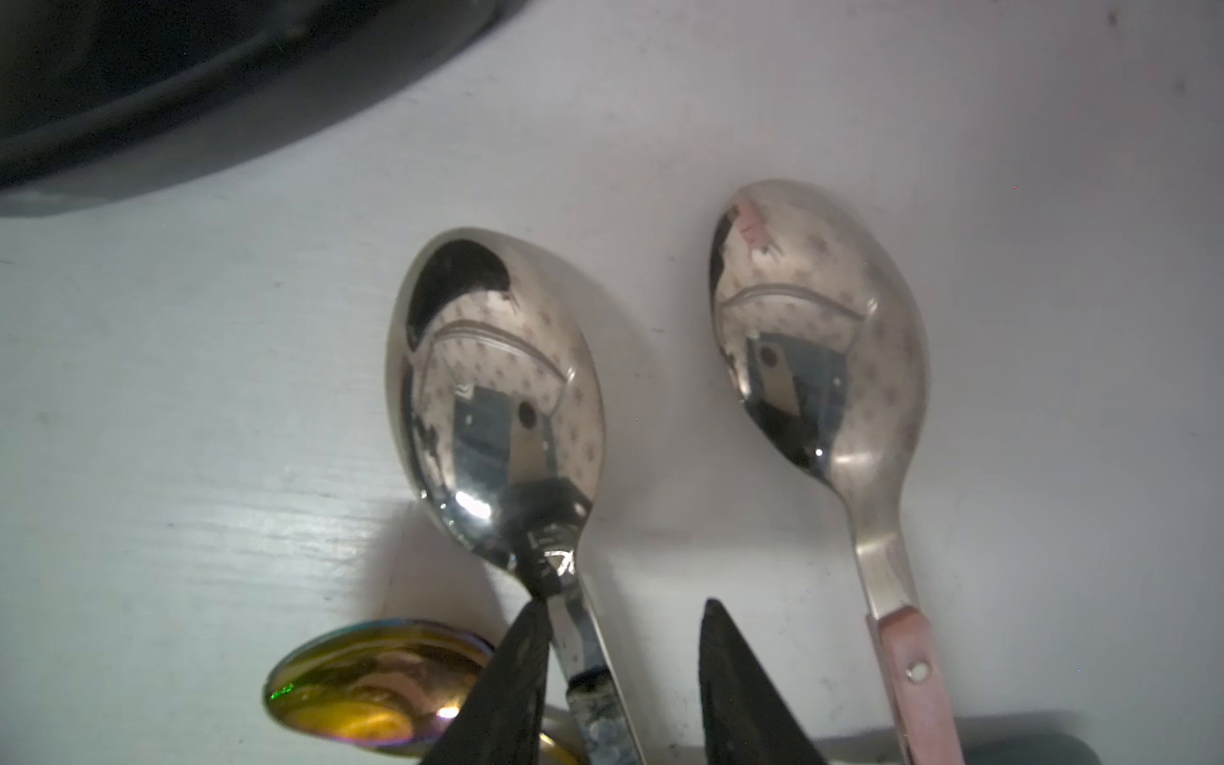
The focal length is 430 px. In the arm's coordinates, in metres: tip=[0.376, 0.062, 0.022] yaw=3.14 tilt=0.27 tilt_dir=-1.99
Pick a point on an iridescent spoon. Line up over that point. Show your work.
Iridescent spoon: pixel (372, 689)
Spot straight below the gripper: (606, 570)
Error right in the picture ≈ -0.052 m
Error up in the picture ≈ -0.008 m
Picture right, in the arm's axes = (cos(yaw), sin(yaw)) = (cos(3.14), sin(3.14)) = (-1.000, 0.002)
Picture up, in the arm's axes = (-sin(yaw), cos(yaw)) = (-0.002, -1.000)
Move = error right × picture right + error up × picture up = -0.052 × (-1.000, 0.002) + (-0.008) × (-0.002, -1.000) = (0.052, 0.008) m
New position = tip + move = (0.376, 0.062) + (0.052, 0.008) = (0.428, 0.070) m
Length of the move = √(0.052² + 0.008²) = 0.053 m
Lined up before moving (within 0.02 m)? 0.053 ≥ 0.02, so no
